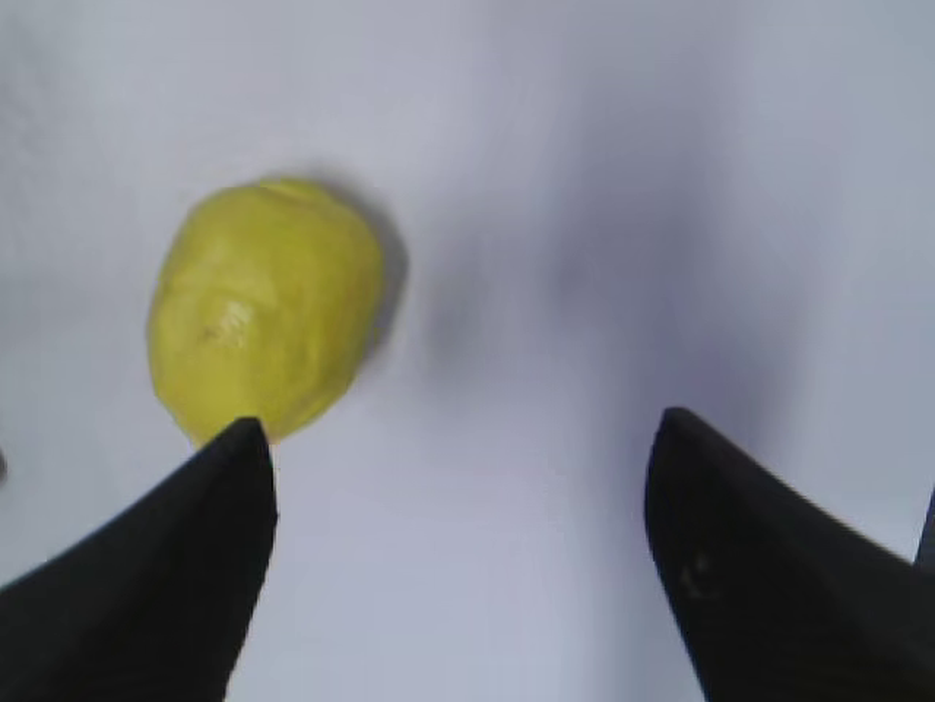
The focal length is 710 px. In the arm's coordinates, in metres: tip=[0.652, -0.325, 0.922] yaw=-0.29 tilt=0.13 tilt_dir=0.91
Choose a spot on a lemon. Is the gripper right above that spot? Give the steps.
Lemon: at (265, 307)
Spot straight below the gripper: (438, 287)
Error right in the picture ~ -0.045 m
Error up in the picture ~ 0.012 m, ignoring height (the point only appears below the landing spot because of the viewpoint)
Picture right, in the arm's axes = (cos(yaw), sin(yaw)) = (cos(-0.29), sin(-0.29)) = (0.958, -0.286)
Picture up, in the arm's axes = (-sin(yaw), cos(yaw)) = (0.286, 0.958)
Move = error right * picture right + error up * picture up = -0.045 * (0.958, -0.286) + 0.012 * (0.286, 0.958) = (-0.040, 0.024) m
Target = tip + move = (0.652, -0.325) + (-0.040, 0.024) = (0.612, -0.301) m
Distance to move = sqrt((-0.040)**2 + 0.024**2) = 0.047 m
Lined up (within 0.02 m)? 0.047 >= 0.02, so no
